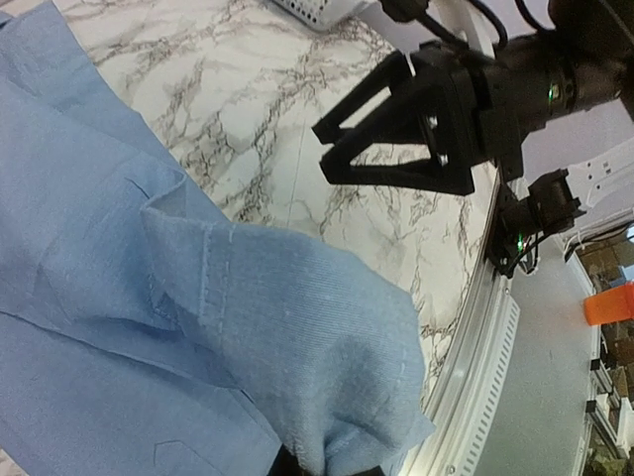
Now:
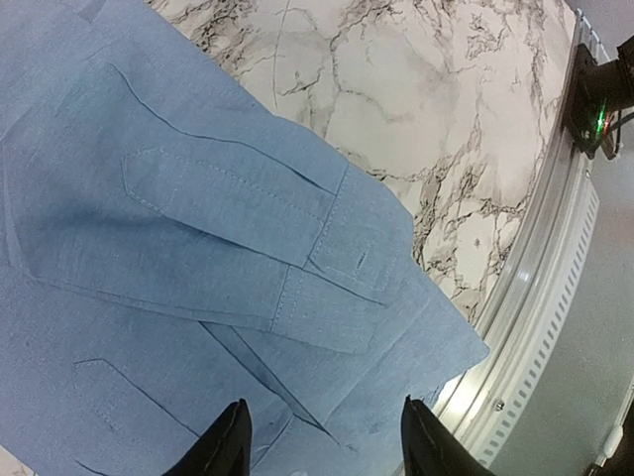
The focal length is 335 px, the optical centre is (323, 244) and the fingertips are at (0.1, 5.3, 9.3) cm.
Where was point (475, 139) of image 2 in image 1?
[415, 285]
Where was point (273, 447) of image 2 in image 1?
out of view
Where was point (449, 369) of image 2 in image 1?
[409, 443]
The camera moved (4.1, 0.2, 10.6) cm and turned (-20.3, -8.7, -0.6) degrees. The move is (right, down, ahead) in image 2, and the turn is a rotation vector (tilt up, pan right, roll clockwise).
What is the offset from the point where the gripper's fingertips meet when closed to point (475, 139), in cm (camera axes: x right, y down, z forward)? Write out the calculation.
Same point in image 1: (415, 285)
Lens distortion: too large to triangulate
Depth ≈ 22.7 cm
Right of the camera ≈ 11.5 cm
Down from the camera ≈ -8.0 cm
Offset = (right, down, depth) − fingertips = (11.5, -8.0, 22.7) − (0.1, 5.3, 9.3) = (11.4, -13.3, 13.4) cm
If I closed now, would that point be between the fingertips? no
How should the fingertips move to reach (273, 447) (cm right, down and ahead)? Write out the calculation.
Same point in image 1: out of view, so can't triangulate
Depth ≈ 16.4 cm
Right of the camera ≈ -2.8 cm
Down from the camera ≈ 11.5 cm
Offset = (right, down, depth) − fingertips = (-2.8, 11.5, 16.4) − (0.1, 5.3, 9.3) = (-2.9, 6.2, 7.1) cm
If I closed now, would that point be between the fingertips? no
